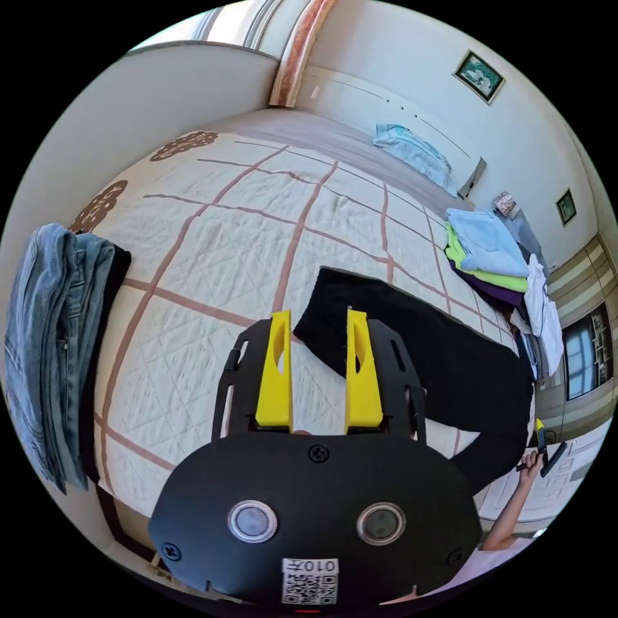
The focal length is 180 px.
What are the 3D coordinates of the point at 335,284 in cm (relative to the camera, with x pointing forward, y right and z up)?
(32.0, 4.4, 5.6)

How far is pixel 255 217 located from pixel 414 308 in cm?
38.4

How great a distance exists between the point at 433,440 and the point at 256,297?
1.428ft

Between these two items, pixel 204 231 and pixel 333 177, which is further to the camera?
pixel 333 177

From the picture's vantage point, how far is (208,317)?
24.7 cm

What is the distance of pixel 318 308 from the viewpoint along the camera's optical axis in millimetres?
293

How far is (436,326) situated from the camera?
34.6 cm

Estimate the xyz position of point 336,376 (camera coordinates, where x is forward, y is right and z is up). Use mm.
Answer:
(265, 39, -94)

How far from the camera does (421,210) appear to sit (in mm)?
648

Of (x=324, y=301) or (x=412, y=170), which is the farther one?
(x=412, y=170)

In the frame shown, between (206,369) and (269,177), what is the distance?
0.514 meters

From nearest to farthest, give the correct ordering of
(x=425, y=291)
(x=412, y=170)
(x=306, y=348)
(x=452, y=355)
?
1. (x=306, y=348)
2. (x=452, y=355)
3. (x=425, y=291)
4. (x=412, y=170)

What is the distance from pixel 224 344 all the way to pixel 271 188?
0.410 metres

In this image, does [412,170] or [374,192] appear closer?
[374,192]

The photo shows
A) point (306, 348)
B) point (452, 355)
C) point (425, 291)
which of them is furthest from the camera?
point (425, 291)

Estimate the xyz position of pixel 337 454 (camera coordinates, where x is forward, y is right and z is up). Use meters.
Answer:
(0.046, 0.008, -0.043)

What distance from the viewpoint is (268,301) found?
284 mm

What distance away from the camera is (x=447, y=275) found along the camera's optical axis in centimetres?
48.9

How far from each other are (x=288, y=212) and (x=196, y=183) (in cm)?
28.1

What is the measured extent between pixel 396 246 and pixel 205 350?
0.504 meters

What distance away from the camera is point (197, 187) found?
1.111 ft

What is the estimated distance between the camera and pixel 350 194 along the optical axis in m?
0.494

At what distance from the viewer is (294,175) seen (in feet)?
1.499
